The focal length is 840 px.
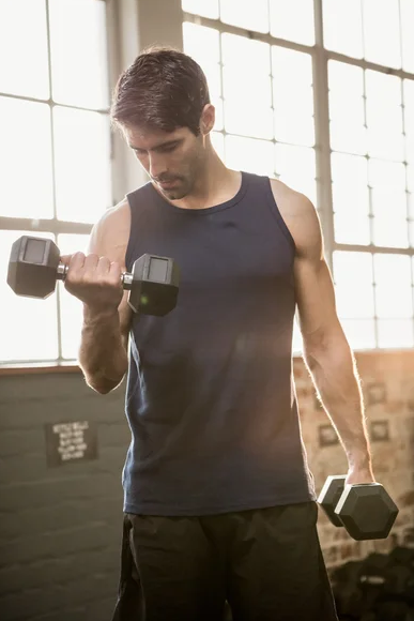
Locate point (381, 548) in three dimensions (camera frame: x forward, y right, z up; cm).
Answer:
(419, 87, -119)

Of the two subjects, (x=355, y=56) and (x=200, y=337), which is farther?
(x=355, y=56)

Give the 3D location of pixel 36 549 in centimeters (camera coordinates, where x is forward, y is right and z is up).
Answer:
(294, -60, -84)

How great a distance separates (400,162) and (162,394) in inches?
141

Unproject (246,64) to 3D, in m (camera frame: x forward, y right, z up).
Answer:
(4.18, 0.20, 1.22)

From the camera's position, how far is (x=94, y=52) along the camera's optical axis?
11.8 ft

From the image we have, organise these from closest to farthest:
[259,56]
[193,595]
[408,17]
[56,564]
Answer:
1. [193,595]
2. [56,564]
3. [259,56]
4. [408,17]

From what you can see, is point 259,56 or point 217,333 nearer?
point 217,333

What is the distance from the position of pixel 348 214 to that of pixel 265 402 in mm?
3014

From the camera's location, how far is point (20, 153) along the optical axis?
130 inches

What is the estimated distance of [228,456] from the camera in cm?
173

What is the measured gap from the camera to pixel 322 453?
3974 millimetres

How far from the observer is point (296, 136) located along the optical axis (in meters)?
4.38

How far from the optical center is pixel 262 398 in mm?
1741

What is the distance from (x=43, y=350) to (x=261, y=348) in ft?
5.73

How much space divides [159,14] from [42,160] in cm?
82

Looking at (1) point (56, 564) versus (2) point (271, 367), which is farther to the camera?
(1) point (56, 564)

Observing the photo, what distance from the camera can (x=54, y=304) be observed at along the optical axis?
11.0 ft

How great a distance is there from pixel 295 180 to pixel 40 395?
2006mm

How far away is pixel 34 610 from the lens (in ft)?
9.61

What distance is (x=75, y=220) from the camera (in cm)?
343

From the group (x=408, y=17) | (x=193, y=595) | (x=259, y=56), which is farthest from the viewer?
(x=408, y=17)

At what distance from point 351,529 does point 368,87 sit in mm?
3485
